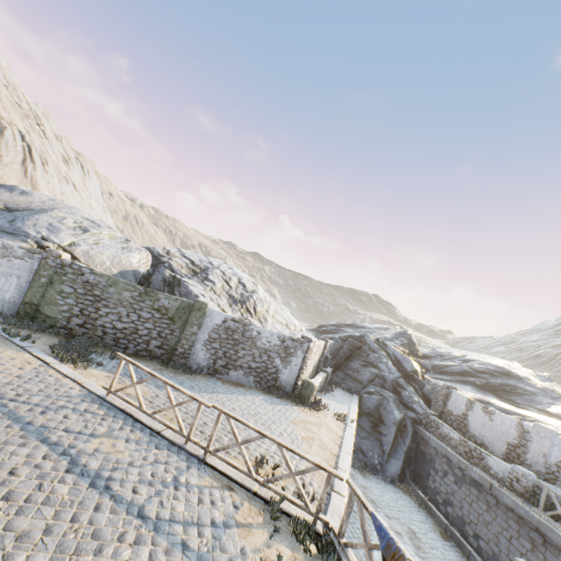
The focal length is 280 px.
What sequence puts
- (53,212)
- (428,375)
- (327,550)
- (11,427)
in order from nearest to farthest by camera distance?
(327,550), (11,427), (53,212), (428,375)

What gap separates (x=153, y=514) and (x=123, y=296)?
9514 millimetres

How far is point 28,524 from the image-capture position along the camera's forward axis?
13.2 feet

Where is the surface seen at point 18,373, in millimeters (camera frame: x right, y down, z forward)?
(-7222, 2577, 7742)

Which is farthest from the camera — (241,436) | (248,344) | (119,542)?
(248,344)

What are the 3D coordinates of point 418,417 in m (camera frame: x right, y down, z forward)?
(9.24, 9.19, 18.78)

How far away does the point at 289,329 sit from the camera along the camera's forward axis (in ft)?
89.0

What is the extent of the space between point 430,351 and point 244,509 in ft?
103

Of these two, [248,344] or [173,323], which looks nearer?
[173,323]

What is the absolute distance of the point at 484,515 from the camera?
12625 millimetres

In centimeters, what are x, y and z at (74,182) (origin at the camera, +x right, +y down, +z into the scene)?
(-3572, -1699, 4875)

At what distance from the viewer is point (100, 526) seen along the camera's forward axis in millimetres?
4367

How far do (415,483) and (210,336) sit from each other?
15.0 m

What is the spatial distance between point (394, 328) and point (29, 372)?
3129cm

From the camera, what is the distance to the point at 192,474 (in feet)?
20.5

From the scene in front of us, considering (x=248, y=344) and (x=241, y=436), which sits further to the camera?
(x=248, y=344)

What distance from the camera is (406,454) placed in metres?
17.6

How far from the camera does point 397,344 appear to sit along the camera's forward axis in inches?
1097

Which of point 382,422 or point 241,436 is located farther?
point 382,422

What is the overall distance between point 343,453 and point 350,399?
9811 mm

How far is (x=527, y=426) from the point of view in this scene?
44.1ft

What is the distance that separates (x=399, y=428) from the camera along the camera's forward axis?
18.5 m

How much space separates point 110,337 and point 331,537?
36.3 ft
